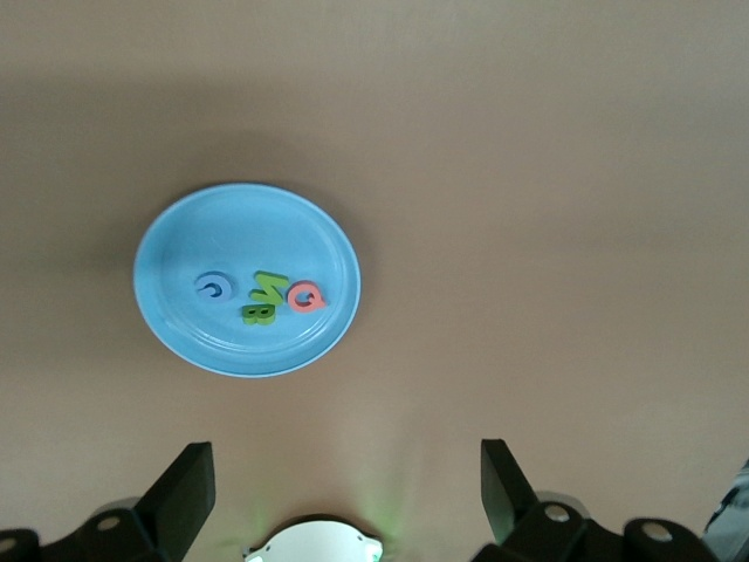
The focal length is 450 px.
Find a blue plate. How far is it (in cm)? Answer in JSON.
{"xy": [229, 233], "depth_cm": 40.5}
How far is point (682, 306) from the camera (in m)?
0.530
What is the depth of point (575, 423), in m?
0.595
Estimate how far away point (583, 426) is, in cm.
60.2
